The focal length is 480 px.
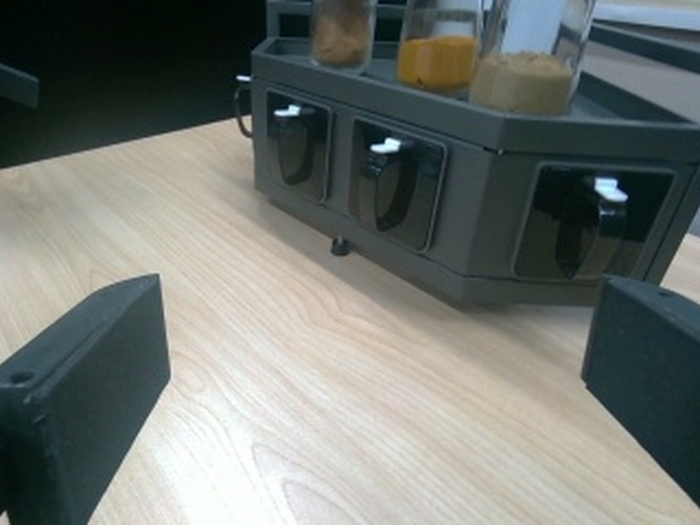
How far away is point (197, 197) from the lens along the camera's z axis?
1.790ft

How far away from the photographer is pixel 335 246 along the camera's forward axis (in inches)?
17.87

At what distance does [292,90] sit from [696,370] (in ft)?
1.334

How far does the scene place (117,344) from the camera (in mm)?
76

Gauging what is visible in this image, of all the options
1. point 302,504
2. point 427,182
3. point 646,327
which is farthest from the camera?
point 427,182

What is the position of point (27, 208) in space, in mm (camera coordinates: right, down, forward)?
(-357, -59, 512)

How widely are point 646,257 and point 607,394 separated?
0.290 meters

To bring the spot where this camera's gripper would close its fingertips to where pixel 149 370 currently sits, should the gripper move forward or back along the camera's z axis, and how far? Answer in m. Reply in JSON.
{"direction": "back", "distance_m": 0.024}

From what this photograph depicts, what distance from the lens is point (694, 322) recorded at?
0.079 m

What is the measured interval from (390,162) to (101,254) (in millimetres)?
279

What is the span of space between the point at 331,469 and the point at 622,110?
0.351m

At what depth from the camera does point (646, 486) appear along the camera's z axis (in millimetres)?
269

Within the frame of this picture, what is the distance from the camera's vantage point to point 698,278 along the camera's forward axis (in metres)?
0.450

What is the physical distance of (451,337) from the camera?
368 millimetres

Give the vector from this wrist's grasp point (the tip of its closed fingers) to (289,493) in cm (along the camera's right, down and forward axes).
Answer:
(-3.7, 11.6, 13.9)

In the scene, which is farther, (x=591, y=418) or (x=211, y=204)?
(x=211, y=204)

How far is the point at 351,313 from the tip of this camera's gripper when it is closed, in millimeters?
271

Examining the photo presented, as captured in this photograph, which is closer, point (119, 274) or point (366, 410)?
point (366, 410)

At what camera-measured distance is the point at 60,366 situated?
64mm

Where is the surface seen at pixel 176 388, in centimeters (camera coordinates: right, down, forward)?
(-11.3, 8.2, 30.6)

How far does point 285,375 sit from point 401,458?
0.313 feet

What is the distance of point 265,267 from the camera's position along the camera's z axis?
0.428 meters

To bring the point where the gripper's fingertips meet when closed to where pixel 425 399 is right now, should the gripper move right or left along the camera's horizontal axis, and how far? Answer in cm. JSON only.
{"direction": "right", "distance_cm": 4.4}

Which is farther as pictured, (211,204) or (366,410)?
(211,204)

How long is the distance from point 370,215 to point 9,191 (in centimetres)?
45.9

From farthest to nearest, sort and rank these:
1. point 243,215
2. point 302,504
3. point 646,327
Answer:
point 243,215 > point 302,504 > point 646,327

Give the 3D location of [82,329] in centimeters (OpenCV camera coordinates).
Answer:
(-4.2, 1.0, 7.3)
